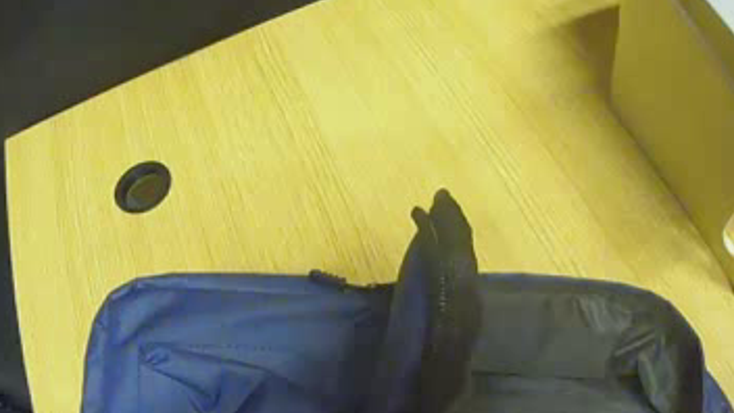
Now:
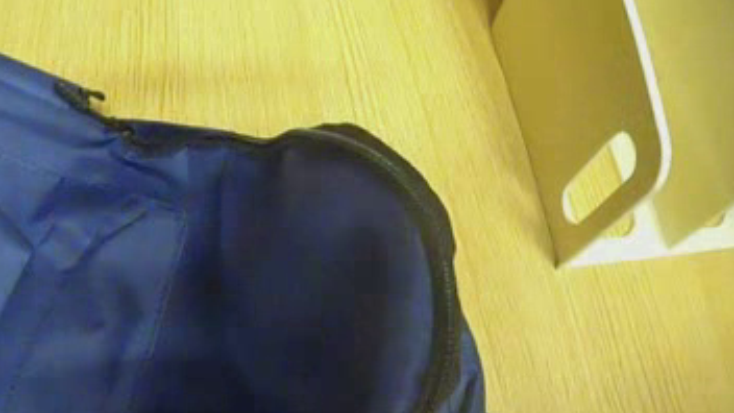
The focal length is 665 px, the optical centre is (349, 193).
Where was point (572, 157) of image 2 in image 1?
[721, 207]
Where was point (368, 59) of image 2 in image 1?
[519, 168]
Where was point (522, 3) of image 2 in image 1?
[628, 73]
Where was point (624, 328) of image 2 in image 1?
out of view
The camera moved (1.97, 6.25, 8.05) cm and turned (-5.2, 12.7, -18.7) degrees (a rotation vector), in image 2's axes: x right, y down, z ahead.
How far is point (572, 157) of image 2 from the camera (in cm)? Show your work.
Match in image 1: (721, 207)
Lens distortion: too large to triangulate
Depth ≈ 39.4 cm
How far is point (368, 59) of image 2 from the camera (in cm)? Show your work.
Match in image 1: (519, 168)
Lens distortion: too large to triangulate
Depth ≈ 47.8 cm
